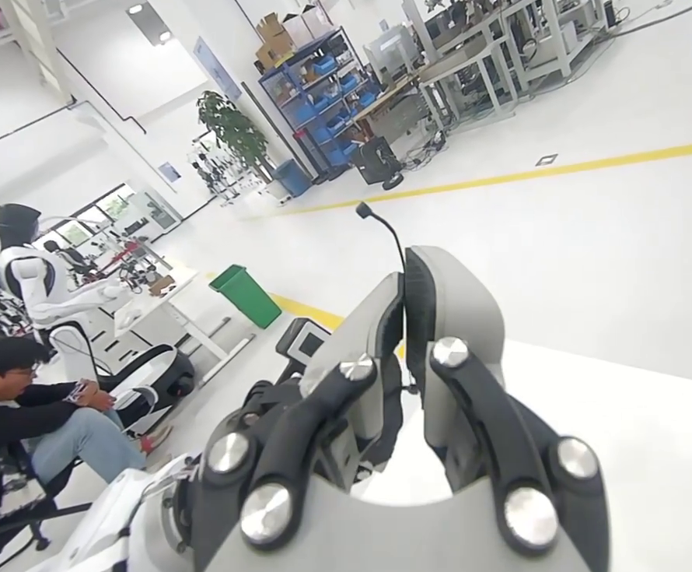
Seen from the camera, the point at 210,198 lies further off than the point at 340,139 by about 1.86 meters.
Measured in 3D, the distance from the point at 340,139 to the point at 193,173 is 3.24 meters.
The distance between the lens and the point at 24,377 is 1.79 meters.
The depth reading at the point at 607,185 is 1.59 meters.
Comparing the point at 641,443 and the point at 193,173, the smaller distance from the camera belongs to the point at 641,443.
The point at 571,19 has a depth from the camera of 3.00 meters.
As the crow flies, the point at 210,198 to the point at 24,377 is 5.60 meters.
